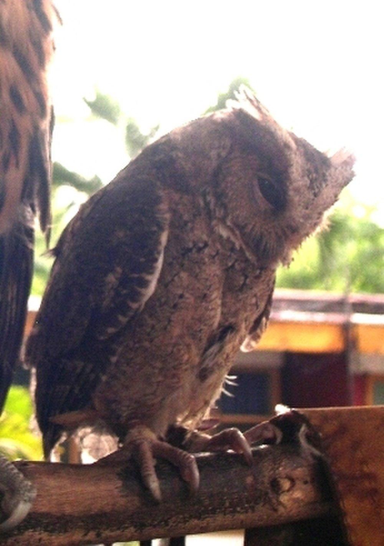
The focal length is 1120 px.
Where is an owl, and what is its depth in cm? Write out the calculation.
Pixel: (173, 281)
Edges: (46, 455), (272, 117)
Size in the image = √((272 − 46)² + (455 − 117)²) = 407 px
Real size ≈ 20.0 cm
Distance = focal length × real size / size in the image = 1120 × 20.0 / 407 = 55.0 cm
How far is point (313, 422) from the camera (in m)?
0.491
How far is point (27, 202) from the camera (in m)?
0.576
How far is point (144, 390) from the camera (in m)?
0.554
